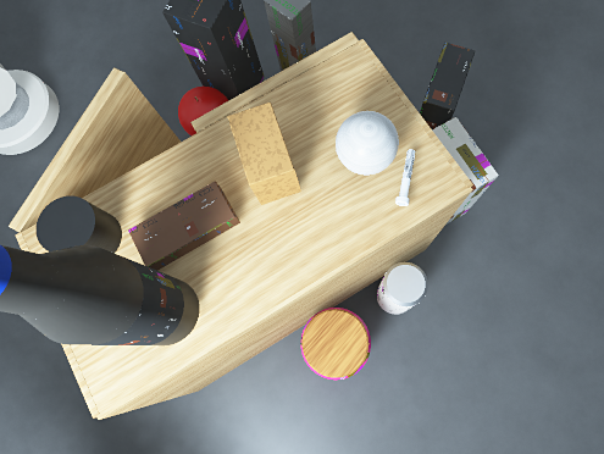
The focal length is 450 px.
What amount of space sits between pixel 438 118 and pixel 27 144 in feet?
2.142

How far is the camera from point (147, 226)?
41.2 centimetres

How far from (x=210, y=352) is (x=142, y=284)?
0.129m

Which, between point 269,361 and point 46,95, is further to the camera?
point 46,95

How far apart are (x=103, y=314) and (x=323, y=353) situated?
11.77 inches

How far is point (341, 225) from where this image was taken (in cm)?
41.6

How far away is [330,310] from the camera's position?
52.3 cm

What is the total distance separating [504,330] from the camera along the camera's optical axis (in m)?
0.627

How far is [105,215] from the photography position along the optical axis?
414 millimetres

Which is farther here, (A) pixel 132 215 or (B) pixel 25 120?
(B) pixel 25 120

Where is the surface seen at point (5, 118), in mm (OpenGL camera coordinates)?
(-466, 170, -732)

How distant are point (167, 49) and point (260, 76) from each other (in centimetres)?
18.4

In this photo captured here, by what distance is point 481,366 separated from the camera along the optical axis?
61.7 centimetres

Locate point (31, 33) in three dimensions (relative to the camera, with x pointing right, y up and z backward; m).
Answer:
(-0.491, 0.351, -0.841)

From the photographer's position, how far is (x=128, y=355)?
1.327ft

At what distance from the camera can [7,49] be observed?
2.746 ft

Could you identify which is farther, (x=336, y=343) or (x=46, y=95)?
(x=46, y=95)

